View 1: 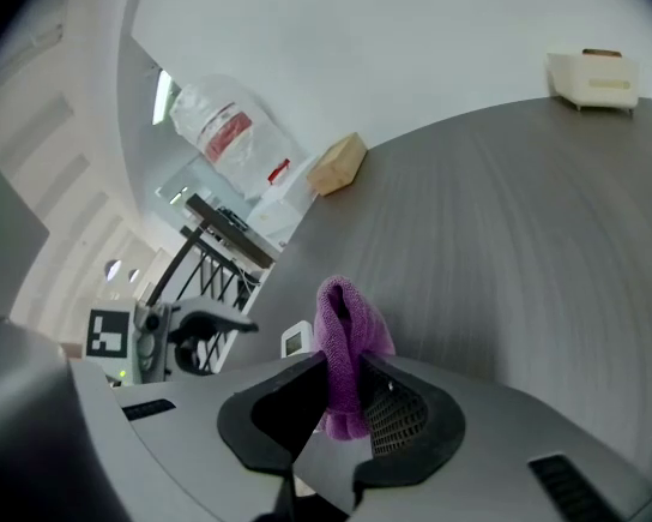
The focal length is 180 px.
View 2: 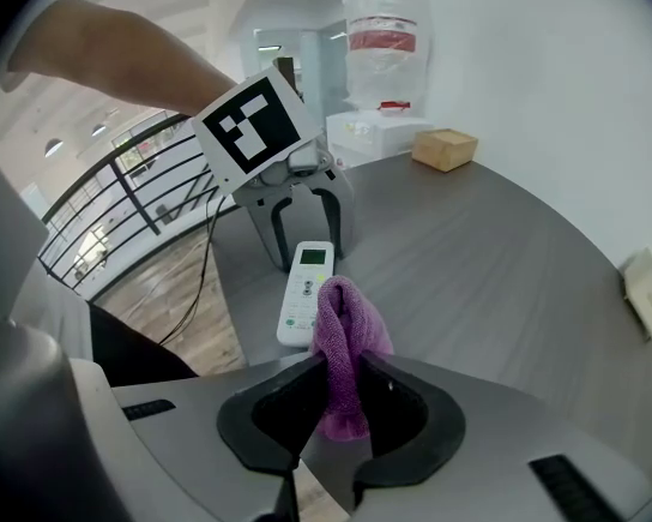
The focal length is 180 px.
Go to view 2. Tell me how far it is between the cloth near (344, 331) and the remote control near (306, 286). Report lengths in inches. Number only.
4.0

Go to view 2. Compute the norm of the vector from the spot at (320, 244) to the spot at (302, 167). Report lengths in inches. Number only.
4.5

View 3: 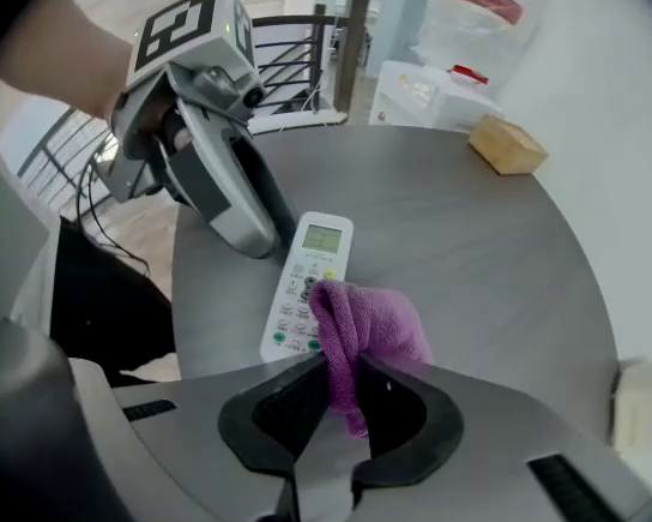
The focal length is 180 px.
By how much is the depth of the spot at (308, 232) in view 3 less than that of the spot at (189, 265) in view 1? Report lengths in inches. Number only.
85.9

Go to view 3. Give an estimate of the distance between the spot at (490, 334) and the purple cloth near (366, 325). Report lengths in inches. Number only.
6.0

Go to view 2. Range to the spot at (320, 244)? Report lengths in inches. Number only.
9.3

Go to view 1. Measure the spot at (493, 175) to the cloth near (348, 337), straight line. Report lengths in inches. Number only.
11.7

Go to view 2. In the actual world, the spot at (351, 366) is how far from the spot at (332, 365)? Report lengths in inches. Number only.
0.5

